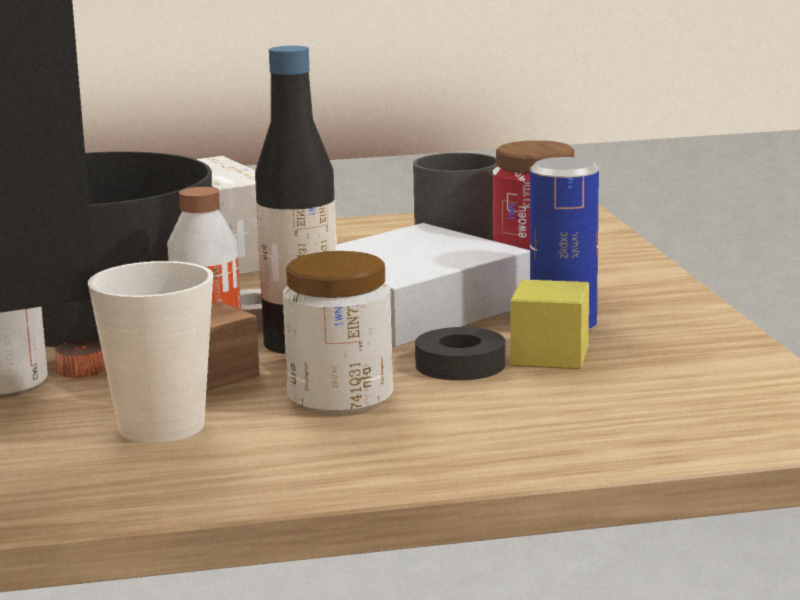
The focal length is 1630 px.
How far does the jar @ (338, 332) lie from the point of view of this shot (m)? Digits only. 1.11
How far does the bottle @ (290, 187) lie from the point of view of this shot (m)? Digits only. 1.22
How far does the gear @ (80, 359) lie from the point of view of this shot (m)? Digits only. 1.22
